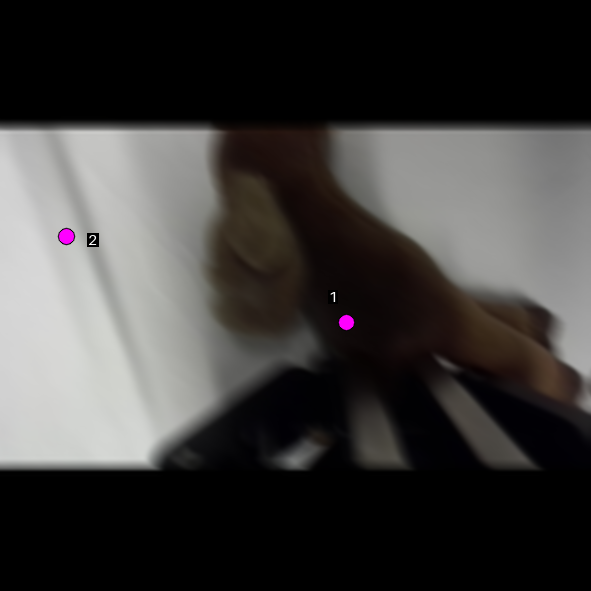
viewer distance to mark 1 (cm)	13.2
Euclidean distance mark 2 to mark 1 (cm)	14.1
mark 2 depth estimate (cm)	15.9
